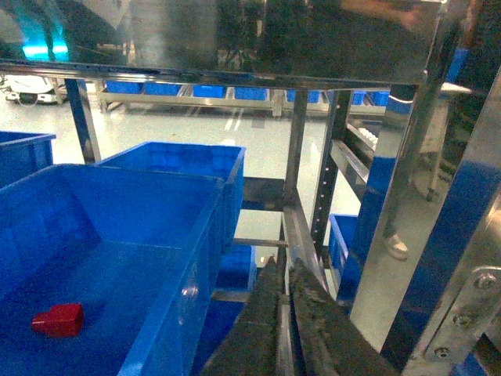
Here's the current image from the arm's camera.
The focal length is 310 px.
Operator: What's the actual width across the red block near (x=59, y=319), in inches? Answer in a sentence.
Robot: A grasp on the red block near (x=59, y=319) requires a jaw opening of about 1.7 in.
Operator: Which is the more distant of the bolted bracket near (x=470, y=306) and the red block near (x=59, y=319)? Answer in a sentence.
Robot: From the camera's viewpoint, the farther of the bolted bracket near (x=470, y=306) and the red block near (x=59, y=319) is the red block.
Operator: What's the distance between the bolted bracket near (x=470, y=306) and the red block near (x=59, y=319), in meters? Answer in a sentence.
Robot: In the real scene, the bolted bracket near (x=470, y=306) and the red block near (x=59, y=319) are separated by 0.481 m, point to point.
